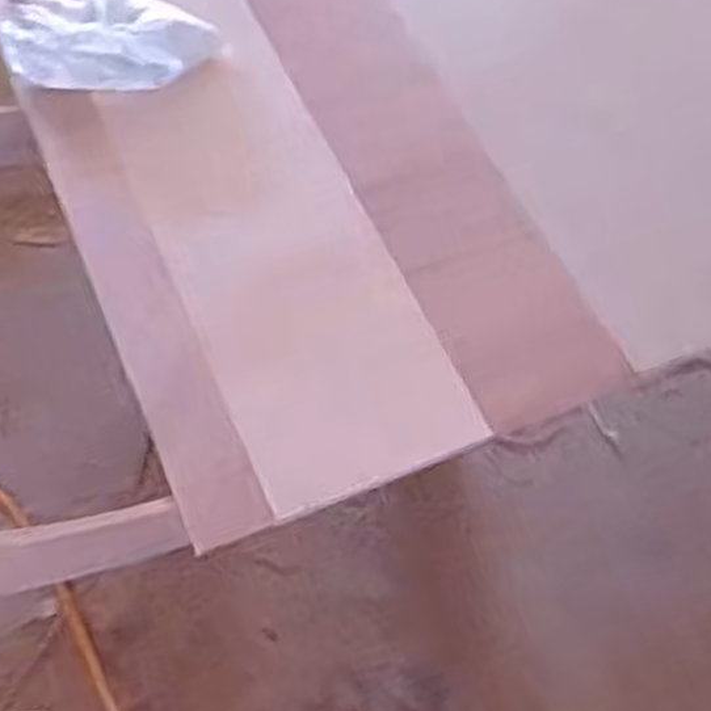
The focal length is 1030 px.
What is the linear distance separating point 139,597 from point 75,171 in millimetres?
940

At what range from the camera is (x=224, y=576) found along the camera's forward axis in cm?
157.2

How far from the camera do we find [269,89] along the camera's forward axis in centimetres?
88.0

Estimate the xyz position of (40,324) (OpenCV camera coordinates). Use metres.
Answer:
(-0.543, -0.053, 1.781)

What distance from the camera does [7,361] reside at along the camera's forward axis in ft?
5.768

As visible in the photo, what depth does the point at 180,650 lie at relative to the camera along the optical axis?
61.39 inches

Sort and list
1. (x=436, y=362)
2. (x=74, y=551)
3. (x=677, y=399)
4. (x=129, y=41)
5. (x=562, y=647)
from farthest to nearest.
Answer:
(x=677, y=399) > (x=562, y=647) > (x=129, y=41) > (x=436, y=362) > (x=74, y=551)

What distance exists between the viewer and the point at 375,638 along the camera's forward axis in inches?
59.74

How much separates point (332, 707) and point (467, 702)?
0.193m

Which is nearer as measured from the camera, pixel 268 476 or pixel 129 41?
pixel 268 476

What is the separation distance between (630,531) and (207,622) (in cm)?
65.9

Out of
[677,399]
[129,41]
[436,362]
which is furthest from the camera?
[677,399]

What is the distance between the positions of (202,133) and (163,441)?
28.3 centimetres

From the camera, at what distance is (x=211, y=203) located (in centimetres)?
79.1

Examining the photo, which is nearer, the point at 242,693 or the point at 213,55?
the point at 213,55

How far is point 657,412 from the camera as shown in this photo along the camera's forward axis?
1632mm

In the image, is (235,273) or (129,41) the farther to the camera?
(129,41)

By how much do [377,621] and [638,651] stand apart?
380 millimetres

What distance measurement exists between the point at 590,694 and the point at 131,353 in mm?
989

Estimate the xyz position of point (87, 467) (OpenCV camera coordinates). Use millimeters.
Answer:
(-467, 195, 1801)

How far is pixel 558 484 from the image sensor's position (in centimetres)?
157.5

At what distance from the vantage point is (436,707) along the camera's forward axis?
1.478 meters

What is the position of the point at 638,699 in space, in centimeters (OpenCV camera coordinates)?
(39.7, 48.4, 144.1)
